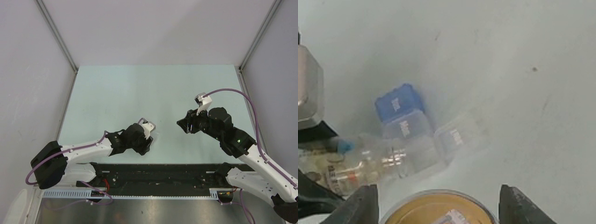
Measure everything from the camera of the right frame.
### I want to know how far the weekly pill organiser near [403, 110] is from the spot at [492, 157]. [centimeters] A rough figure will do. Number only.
9

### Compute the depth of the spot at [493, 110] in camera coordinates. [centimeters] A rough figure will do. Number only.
40

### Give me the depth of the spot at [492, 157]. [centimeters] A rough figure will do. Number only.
39

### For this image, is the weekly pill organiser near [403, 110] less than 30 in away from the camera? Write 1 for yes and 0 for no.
1

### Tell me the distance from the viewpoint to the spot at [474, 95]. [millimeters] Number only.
414

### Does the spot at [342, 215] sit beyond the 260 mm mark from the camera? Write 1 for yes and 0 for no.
0

